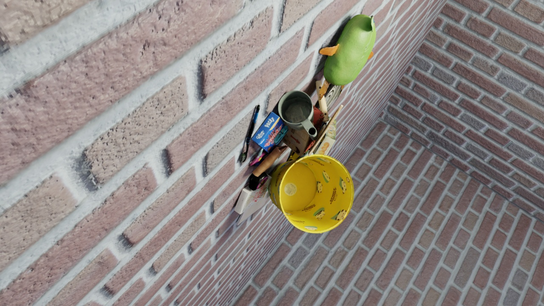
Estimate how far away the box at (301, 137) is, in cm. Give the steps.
Edge pixels: (322, 113), (288, 147)
Real size across the view ~ 13.8 cm
Size in pixels = sqrt((322 - 288)**2 + (147 - 113)**2) = 48 px
Focal length ~ 390 px
Distance from the camera = focal length * real size / size in pixels = 390 * 13.8 / 48 = 112.1 cm
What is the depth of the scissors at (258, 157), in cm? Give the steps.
Edge pixels: (263, 149), (250, 166)
Real size across the view ~ 5.5 cm
Size in pixels = sqrt((263 - 250)**2 + (166 - 149)**2) = 21 px
Distance from the camera = focal length * real size / size in pixels = 390 * 5.5 / 21 = 102.1 cm
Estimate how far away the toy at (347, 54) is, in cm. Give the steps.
Edge pixels: (375, 23), (323, 76)
Real size across the view ~ 19.8 cm
Size in pixels = sqrt((375 - 323)**2 + (76 - 23)**2) = 74 px
Distance from the camera = focal length * real size / size in pixels = 390 * 19.8 / 74 = 104.4 cm
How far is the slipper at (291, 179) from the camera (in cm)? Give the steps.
Edge pixels: (302, 157), (302, 210)
Real size across the view ~ 20.2 cm
Size in pixels = 210 - 157 = 53 px
Distance from the camera = focal length * real size / size in pixels = 390 * 20.2 / 53 = 148.6 cm
